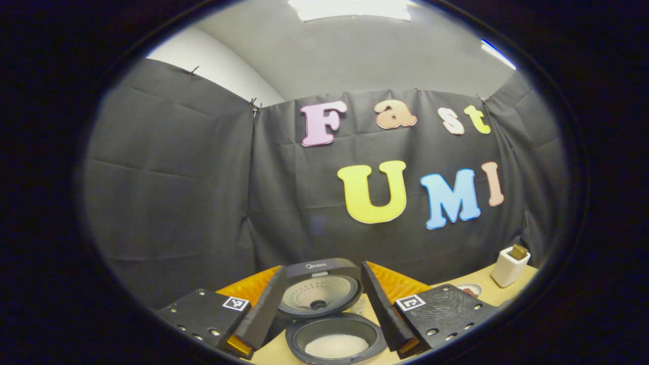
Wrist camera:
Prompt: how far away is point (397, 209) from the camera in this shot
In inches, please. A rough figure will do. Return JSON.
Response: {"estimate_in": 28}

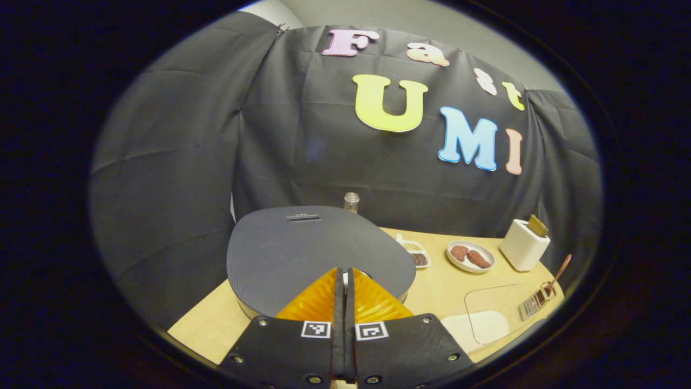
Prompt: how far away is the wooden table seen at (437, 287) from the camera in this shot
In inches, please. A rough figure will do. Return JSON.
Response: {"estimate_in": 14}

